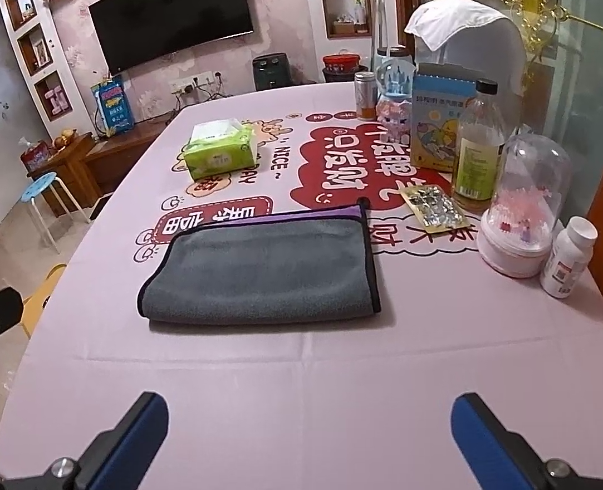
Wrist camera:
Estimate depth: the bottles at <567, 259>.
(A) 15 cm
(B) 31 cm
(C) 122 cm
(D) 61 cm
(B) 31 cm

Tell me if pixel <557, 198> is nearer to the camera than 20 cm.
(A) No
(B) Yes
(A) No

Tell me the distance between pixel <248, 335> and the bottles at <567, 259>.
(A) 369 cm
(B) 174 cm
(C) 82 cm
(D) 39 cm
(D) 39 cm

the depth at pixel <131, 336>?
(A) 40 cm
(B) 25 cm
(A) 40 cm

